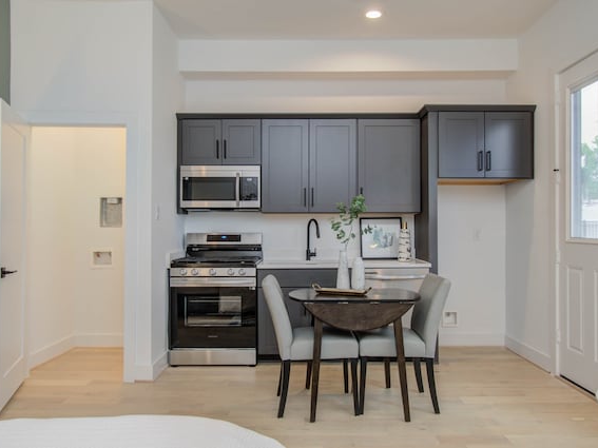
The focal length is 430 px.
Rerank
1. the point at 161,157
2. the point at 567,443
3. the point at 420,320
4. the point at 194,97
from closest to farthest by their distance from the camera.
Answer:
1. the point at 567,443
2. the point at 420,320
3. the point at 161,157
4. the point at 194,97

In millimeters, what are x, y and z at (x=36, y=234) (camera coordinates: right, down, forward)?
(-2435, 97, 4071)

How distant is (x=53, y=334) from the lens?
13.8 feet

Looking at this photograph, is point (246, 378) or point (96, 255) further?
point (96, 255)

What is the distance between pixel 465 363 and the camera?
3.86 m

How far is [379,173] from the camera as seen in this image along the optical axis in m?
4.18

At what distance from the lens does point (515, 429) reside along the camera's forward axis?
2.59m

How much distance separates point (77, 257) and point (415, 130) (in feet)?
12.0

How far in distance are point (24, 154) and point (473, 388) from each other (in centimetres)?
386

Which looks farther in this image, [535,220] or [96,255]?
[96,255]

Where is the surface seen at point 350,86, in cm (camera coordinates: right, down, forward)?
(54, -143, 453)

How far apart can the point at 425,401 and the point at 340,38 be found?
328 centimetres

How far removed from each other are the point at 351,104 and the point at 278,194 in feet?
4.13

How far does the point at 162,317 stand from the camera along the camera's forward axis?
3.79 m

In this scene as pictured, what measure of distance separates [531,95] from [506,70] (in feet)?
1.38

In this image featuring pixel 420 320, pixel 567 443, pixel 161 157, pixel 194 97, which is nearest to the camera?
pixel 567 443

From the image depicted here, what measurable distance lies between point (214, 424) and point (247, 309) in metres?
2.68

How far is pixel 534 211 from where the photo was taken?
3.87m

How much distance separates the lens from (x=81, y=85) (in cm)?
356

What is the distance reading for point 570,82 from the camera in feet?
11.0

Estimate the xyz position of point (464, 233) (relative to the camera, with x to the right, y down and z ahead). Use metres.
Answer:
(1.71, 0.10, 4.46)

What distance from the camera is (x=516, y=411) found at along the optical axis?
284 centimetres
